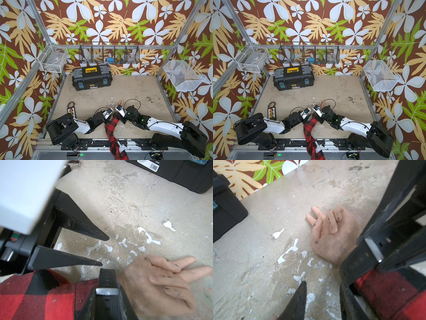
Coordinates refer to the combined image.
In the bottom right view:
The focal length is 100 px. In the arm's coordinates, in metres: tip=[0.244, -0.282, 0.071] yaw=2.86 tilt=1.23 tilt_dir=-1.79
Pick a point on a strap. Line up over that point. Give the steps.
Strap: pixel (358, 260)
Going straight down, the gripper lands at: (332, 300)
Error right in the picture ≈ 0.036 m
Error up in the picture ≈ 0.013 m
Picture right, in the arm's axes = (cos(yaw), sin(yaw)) = (cos(2.86), sin(2.86)) = (-0.961, 0.278)
Picture up, in the arm's axes = (-sin(yaw), cos(yaw)) = (-0.278, -0.961)
Move = error right × picture right + error up × picture up = 0.036 × (-0.961, 0.278) + 0.013 × (-0.278, -0.961) = (-0.038, -0.002) m
New position = tip + move = (0.244, -0.282) + (-0.038, -0.002) = (0.206, -0.284) m
Length of the move = √((-0.038)² + (-0.002)²) = 0.038 m
Lined up already (within 0.02 m)? 0.038 ≥ 0.02, so no
